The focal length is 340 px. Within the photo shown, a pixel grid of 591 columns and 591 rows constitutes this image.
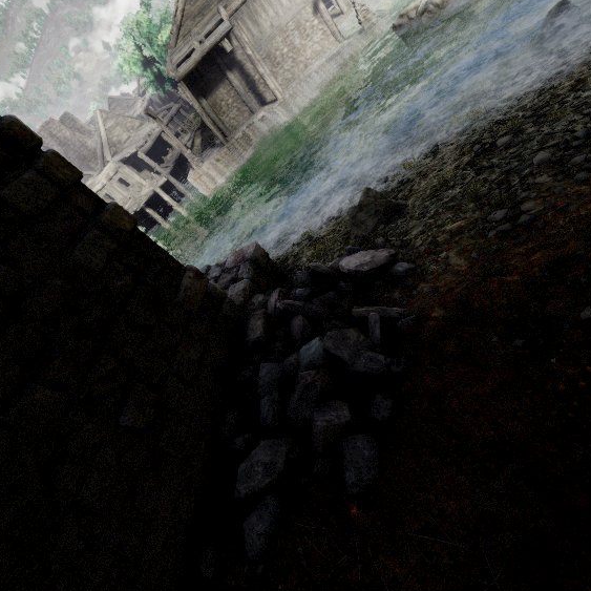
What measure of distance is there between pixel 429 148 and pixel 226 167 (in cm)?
1802

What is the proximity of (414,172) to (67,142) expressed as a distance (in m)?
47.0

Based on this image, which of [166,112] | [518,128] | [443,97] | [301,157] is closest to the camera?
[518,128]

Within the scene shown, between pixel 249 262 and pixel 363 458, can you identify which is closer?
pixel 363 458

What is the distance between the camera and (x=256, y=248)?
7366 mm

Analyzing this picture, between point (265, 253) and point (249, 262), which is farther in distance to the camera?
point (265, 253)

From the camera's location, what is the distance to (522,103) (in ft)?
21.6

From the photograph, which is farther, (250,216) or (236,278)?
(250,216)

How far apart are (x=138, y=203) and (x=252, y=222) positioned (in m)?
15.8

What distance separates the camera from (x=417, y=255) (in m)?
5.02

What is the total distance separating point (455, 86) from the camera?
10243mm

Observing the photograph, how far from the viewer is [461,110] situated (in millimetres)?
8526

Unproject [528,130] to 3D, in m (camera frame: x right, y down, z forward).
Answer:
(3.99, -2.84, 5.64)

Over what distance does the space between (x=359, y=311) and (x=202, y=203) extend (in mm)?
21678

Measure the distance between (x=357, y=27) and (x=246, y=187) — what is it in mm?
12778

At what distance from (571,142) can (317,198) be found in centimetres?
747

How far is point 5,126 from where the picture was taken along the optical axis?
3.35 metres

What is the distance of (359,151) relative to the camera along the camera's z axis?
11923mm

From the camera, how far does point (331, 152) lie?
13.9 meters

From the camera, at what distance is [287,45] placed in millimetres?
21316

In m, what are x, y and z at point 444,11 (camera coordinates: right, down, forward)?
(5.83, -11.15, 12.67)

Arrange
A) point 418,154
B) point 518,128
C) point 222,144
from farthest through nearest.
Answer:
point 222,144 → point 418,154 → point 518,128

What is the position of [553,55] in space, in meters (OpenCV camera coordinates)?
(5.82, -5.44, 7.34)
